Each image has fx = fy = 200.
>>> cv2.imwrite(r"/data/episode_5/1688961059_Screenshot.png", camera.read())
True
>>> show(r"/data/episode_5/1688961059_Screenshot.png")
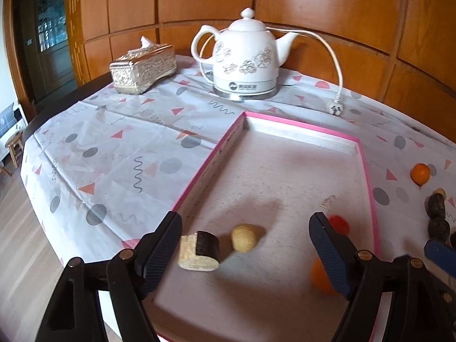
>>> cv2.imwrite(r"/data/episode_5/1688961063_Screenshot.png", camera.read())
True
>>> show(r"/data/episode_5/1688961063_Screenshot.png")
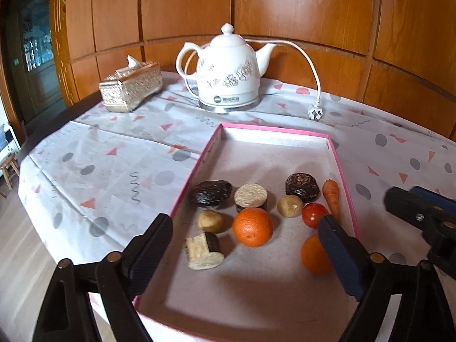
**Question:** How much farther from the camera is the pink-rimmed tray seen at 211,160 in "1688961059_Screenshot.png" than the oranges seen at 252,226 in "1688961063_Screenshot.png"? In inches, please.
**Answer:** 2.2 in.

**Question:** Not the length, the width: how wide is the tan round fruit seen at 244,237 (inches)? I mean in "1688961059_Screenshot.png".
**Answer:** 0.8 in.

